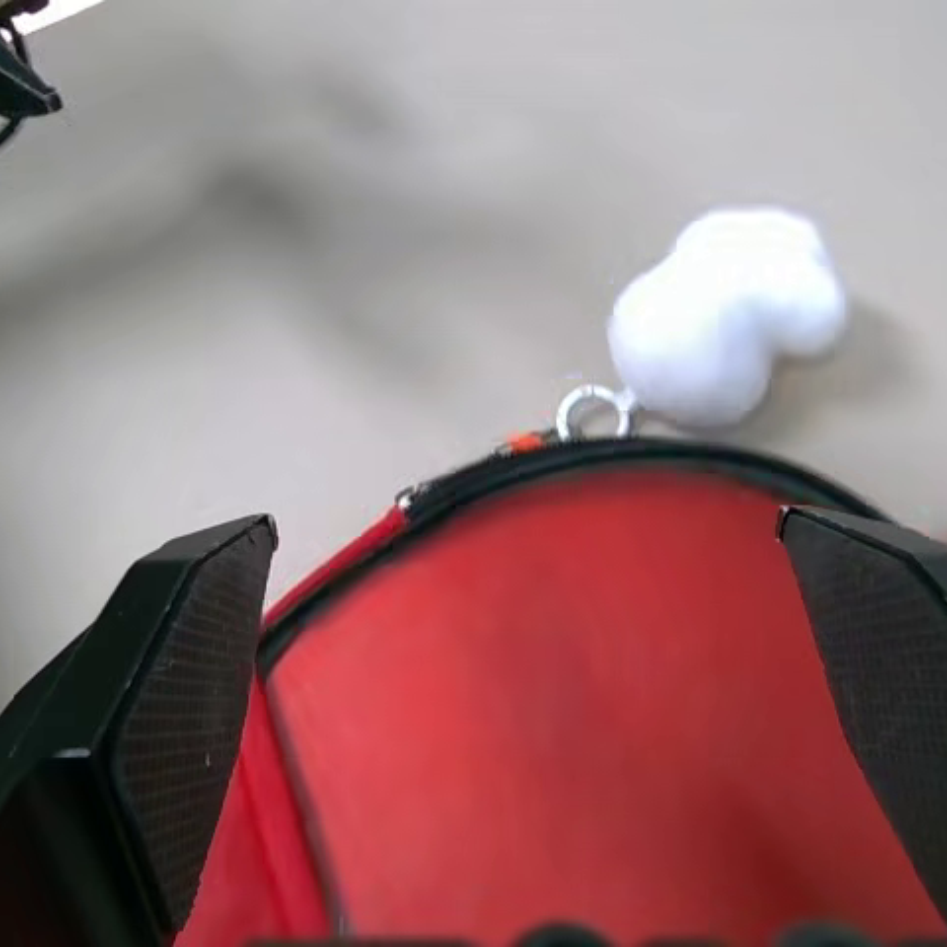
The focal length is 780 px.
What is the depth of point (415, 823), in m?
0.175
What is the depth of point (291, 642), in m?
0.206
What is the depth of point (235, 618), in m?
0.088
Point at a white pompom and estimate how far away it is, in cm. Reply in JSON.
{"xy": [746, 294], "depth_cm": 21.2}
